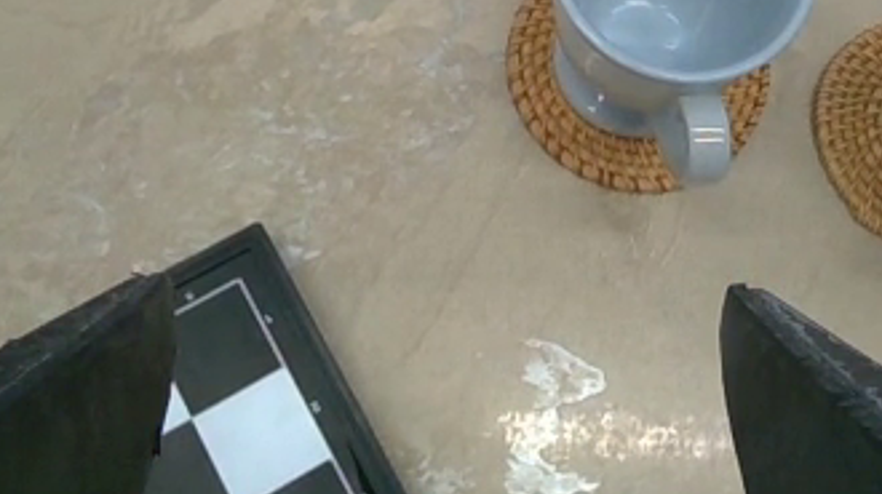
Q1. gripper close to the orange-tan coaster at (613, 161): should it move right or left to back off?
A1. Left

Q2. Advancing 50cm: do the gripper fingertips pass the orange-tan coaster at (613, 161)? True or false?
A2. True

